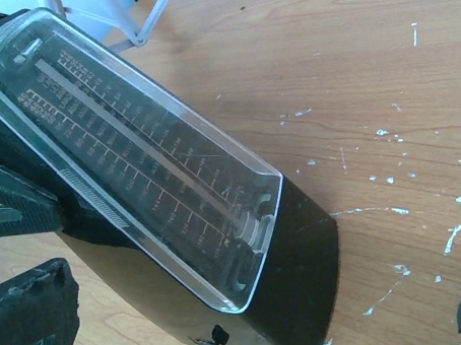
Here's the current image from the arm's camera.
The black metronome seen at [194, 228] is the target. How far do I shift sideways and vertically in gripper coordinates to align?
left: 1.3 in, down: 1.4 in
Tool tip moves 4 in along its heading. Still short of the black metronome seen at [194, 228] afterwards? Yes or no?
no
